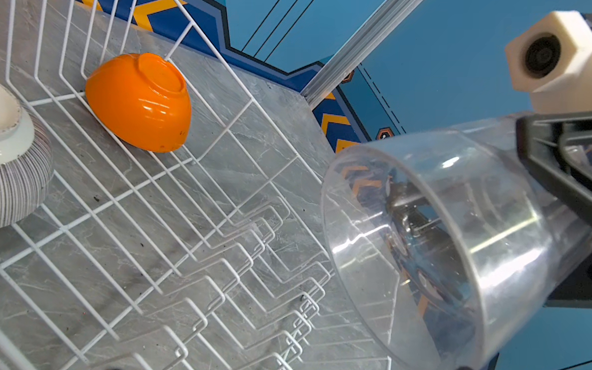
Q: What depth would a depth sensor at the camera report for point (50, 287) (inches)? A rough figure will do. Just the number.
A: 10
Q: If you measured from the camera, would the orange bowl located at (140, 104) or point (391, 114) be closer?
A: orange bowl located at (140, 104)
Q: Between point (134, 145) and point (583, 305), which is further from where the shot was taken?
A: point (134, 145)
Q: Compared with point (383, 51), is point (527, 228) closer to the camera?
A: Yes.
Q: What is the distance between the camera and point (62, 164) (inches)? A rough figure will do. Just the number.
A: 13
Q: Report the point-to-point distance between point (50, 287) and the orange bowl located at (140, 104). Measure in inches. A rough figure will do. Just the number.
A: 7
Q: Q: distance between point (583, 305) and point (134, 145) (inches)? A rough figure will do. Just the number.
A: 15
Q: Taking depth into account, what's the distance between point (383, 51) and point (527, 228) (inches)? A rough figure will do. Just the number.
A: 32
